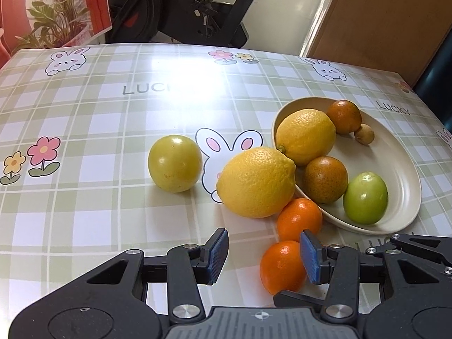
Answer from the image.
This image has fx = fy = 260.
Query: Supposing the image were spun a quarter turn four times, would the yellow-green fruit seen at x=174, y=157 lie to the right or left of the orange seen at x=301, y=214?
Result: left
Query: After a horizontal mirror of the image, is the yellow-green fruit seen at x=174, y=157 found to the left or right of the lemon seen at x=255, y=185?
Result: right
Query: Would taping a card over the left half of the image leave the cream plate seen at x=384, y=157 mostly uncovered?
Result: yes
